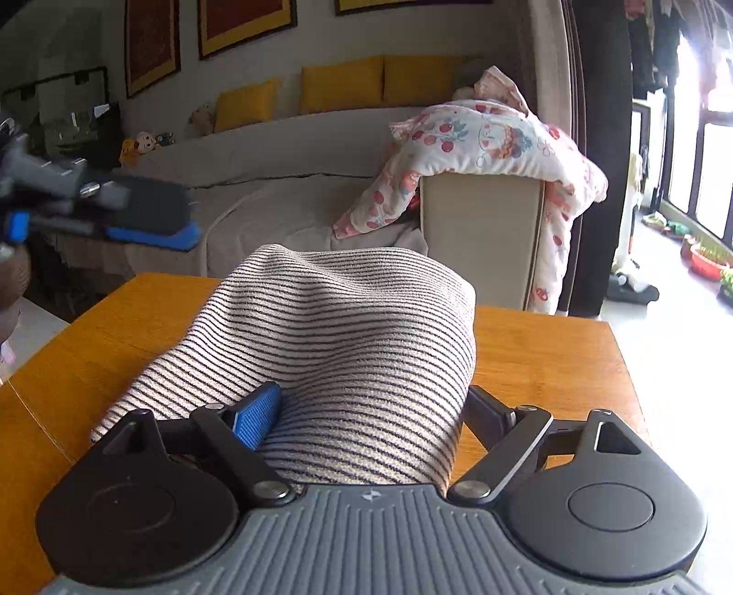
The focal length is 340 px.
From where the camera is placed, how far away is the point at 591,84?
0.681 metres

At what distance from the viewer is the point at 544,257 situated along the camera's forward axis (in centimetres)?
63.3

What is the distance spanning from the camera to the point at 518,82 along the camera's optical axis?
834mm

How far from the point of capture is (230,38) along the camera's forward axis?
1.303 meters

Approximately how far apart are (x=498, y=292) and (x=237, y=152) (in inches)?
55.49

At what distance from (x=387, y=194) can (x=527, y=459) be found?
2.033ft

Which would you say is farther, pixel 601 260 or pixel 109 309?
pixel 601 260

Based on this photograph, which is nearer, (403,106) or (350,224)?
(350,224)

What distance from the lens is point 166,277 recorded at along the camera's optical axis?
40.5 centimetres

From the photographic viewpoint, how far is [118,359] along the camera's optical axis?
256 millimetres

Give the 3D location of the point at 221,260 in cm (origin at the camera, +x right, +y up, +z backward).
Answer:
(-42.3, 13.9, -89.2)

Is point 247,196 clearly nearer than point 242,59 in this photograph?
Yes

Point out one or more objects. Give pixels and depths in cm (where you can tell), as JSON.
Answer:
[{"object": "grey-and-white striped garment", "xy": [348, 330]}, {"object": "beige sofa", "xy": [284, 151], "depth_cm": 137.3}, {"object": "floral quilt", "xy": [495, 137], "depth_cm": 51.4}, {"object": "orange wooden table", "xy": [550, 357], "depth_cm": 23.4}]

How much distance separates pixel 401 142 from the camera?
24.49 inches

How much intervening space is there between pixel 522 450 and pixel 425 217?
0.628 metres

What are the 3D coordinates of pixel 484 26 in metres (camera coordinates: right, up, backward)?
(0.458, 1.149, -0.966)

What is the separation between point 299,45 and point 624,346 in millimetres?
1925

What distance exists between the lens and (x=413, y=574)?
0.115 feet
